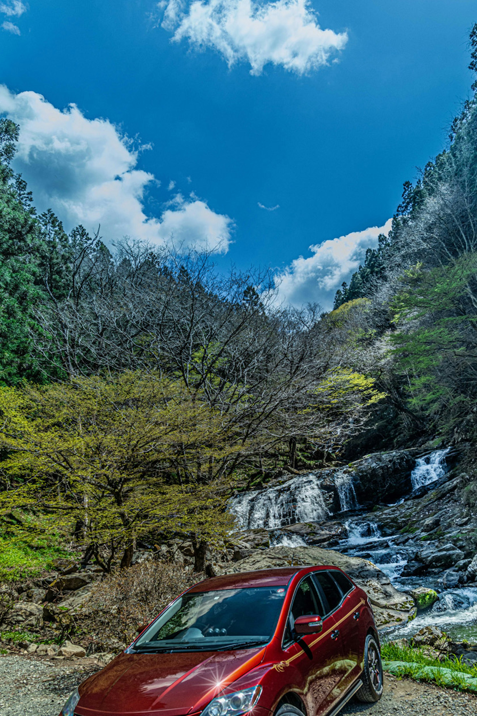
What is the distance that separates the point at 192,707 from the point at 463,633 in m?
7.24

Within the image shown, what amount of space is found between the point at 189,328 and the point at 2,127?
77.5 ft

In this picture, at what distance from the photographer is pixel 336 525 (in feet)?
61.3

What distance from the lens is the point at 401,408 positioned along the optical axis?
95.5ft

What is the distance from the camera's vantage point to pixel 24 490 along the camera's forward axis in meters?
8.00

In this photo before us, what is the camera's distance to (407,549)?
47.4 ft

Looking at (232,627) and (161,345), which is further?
(161,345)

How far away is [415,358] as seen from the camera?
2338 centimetres

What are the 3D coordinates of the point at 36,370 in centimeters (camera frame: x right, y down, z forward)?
(-874, 62, 1989)

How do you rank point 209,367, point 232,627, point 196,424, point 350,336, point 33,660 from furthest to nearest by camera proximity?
1. point 350,336
2. point 209,367
3. point 196,424
4. point 33,660
5. point 232,627

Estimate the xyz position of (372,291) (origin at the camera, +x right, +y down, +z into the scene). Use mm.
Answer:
(11517, -5548, 38742)

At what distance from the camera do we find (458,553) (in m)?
12.6

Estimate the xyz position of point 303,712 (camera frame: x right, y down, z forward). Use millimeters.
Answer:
(438, 2397, 2866)

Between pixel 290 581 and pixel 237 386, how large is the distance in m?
9.15

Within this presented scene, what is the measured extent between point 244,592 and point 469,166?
30.5 metres

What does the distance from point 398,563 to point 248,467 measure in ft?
21.4

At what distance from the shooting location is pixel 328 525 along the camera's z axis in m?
18.9

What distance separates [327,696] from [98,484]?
19.2 ft

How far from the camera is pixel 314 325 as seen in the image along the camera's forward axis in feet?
53.6

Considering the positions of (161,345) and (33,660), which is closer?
(33,660)

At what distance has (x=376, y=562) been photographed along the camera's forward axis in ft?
46.2

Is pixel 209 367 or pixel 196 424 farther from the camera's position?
pixel 209 367

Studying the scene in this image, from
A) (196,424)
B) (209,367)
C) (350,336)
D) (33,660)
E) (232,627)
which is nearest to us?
(232,627)
